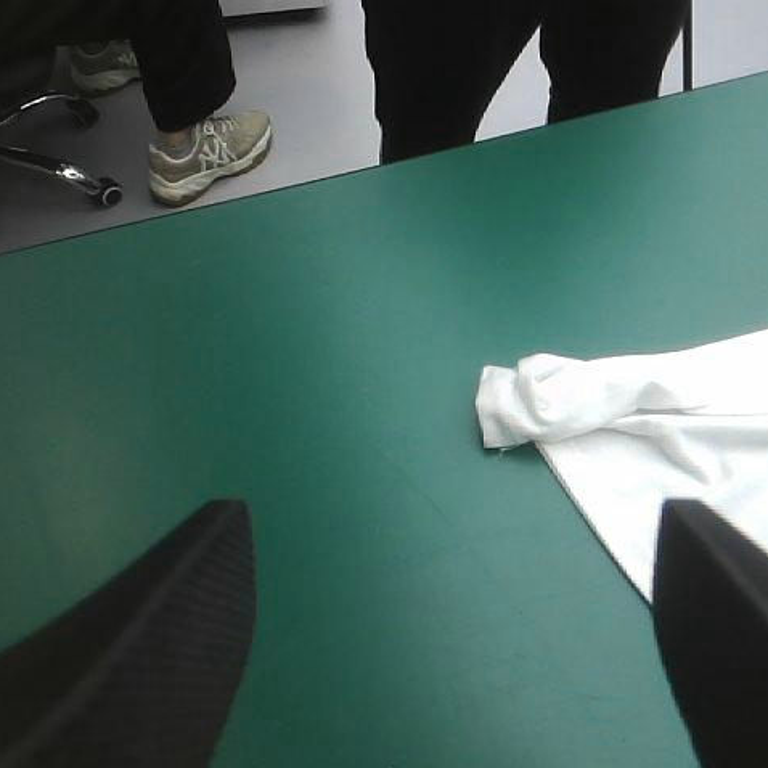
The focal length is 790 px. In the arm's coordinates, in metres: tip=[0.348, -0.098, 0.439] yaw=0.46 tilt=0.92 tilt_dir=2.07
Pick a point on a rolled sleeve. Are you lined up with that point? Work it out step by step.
Rolled sleeve: pixel (529, 402)
Where the gripper would land if it went straight down: (502, 758)
Error right in the image ≈ 0.031 m
Error up in the image ≈ 0.201 m
Image right, in the arm's axes = (cos(yaw), sin(yaw)) = (cos(0.46), sin(0.46)) = (0.896, 0.444)
Image up, in the arm's axes = (-sin(yaw), cos(yaw)) = (-0.444, 0.896)
Move = error right × image right + error up × image up = 0.031 × (0.896, 0.444) + 0.201 × (-0.444, 0.896) = (-0.061, 0.194) m
Target = tip + move = (0.348, -0.098) + (-0.061, 0.194) = (0.287, 0.096) m
Distance to move = √((-0.061)² + 0.194²) = 0.203 m
Lined up (within 0.02 m)? 0.203 ≥ 0.02, so no
